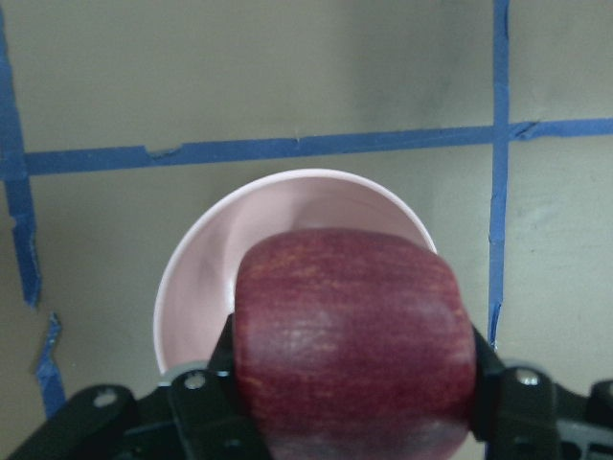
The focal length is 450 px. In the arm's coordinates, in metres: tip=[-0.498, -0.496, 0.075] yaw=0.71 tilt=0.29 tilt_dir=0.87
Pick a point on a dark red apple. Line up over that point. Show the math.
Dark red apple: pixel (354, 340)
Going straight down, the gripper lands at: (346, 337)
Error right in the image ≈ -0.013 m
Error up in the image ≈ 0.018 m
Image right, in the arm's axes = (cos(yaw), sin(yaw)) = (cos(0.71), sin(0.71)) = (0.758, 0.652)
Image up, in the arm's axes = (-sin(yaw), cos(yaw)) = (-0.652, 0.758)
Move = error right * image right + error up * image up = -0.013 * (0.758, 0.652) + 0.018 * (-0.652, 0.758) = (-0.022, 0.005) m
New position = tip + move = (-0.498, -0.496) + (-0.022, 0.005) = (-0.520, -0.491) m
Length of the move = sqrt((-0.022)^2 + 0.005^2) = 0.023 m
Lined up before the move (within 0.02 m)? 0.023 >= 0.02, so no
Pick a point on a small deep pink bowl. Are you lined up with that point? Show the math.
Small deep pink bowl: pixel (299, 198)
Going straight down, the gripper lands at: (346, 337)
Error right in the image ≈ 0.000 m
Error up in the image ≈ 0.043 m
Image right, in the arm's axes = (cos(yaw), sin(yaw)) = (cos(0.71), sin(0.71)) = (0.758, 0.652)
Image up, in the arm's axes = (-sin(yaw), cos(yaw)) = (-0.652, 0.758)
Move = error right * image right + error up * image up = 0.000 * (0.758, 0.652) + 0.043 * (-0.652, 0.758) = (-0.028, 0.033) m
New position = tip + move = (-0.498, -0.496) + (-0.028, 0.033) = (-0.526, -0.463) m
Length of the move = sqrt((-0.028)^2 + 0.033^2) = 0.043 m
Lined up (within 0.02 m)? 0.043 >= 0.02, so no
